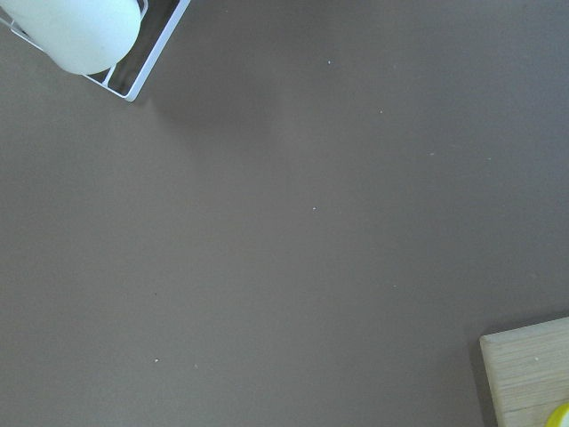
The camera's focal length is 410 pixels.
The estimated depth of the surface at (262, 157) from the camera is 0.384 metres.
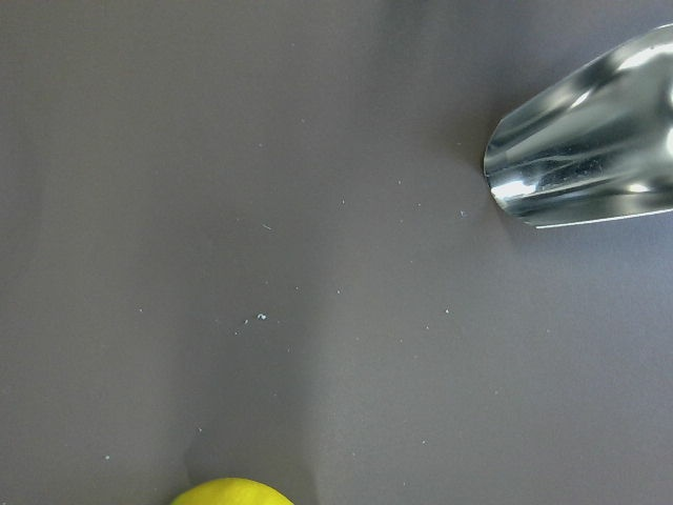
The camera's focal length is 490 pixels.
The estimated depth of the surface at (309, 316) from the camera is 0.315 metres.
